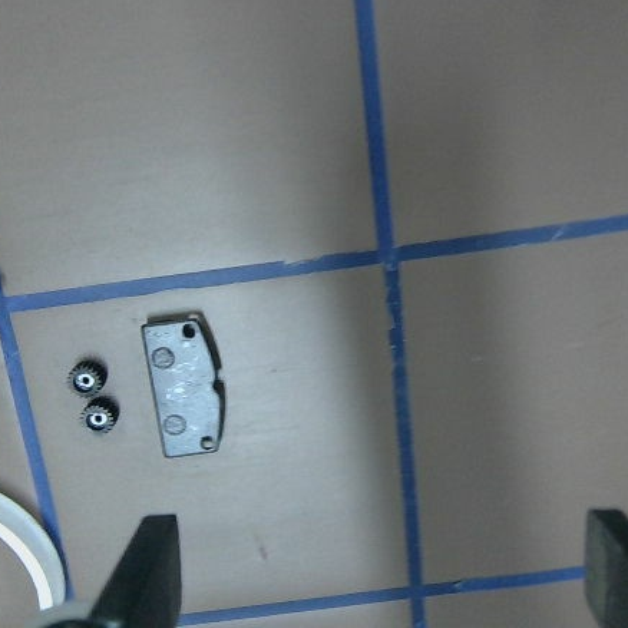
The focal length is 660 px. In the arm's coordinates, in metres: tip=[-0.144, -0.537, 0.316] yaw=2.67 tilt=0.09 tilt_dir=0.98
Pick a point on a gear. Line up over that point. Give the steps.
Gear: at (101, 413)
Spot straight below the gripper: (348, 282)
Error right in the picture ≈ -0.179 m
Error up in the picture ≈ -0.094 m
Picture right, in the arm's axes = (cos(yaw), sin(yaw)) = (cos(2.67), sin(2.67)) = (-0.891, 0.454)
Picture up, in the arm's axes = (-sin(yaw), cos(yaw)) = (-0.454, -0.891)
Move = error right * picture right + error up * picture up = -0.179 * (-0.891, 0.454) + (-0.094) * (-0.454, -0.891) = (0.202, 0.002) m
Goal = tip + move = (-0.144, -0.537) + (0.202, 0.002) = (0.058, -0.535) m
Length of the move = sqrt(0.202^2 + 0.002^2) = 0.202 m
Lined up before moving (within 0.02 m)? 0.202 >= 0.02, so no
